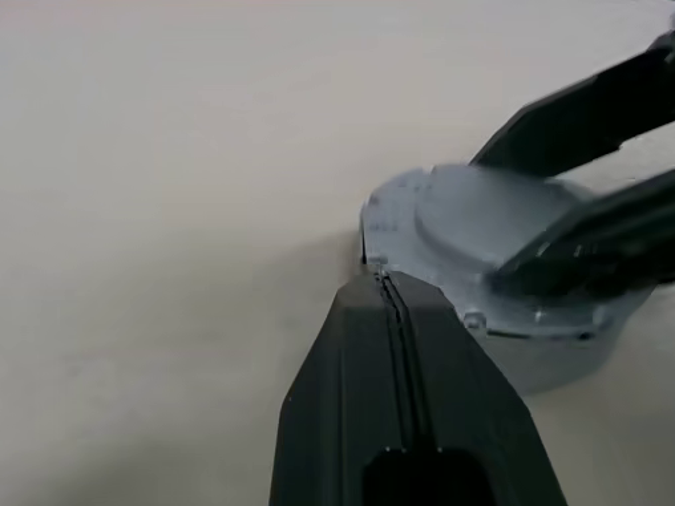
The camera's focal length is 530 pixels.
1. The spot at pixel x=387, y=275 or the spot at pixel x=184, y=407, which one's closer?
spot at pixel x=387, y=275
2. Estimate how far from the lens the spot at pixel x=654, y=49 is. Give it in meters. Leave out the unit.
0.162
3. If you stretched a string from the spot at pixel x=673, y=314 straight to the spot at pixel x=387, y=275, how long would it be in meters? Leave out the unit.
0.151
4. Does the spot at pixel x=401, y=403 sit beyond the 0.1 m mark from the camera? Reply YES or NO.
NO.
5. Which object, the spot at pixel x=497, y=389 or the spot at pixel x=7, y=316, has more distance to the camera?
spot at pixel x=7, y=316
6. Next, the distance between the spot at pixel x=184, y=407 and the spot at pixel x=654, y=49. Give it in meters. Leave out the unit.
0.181
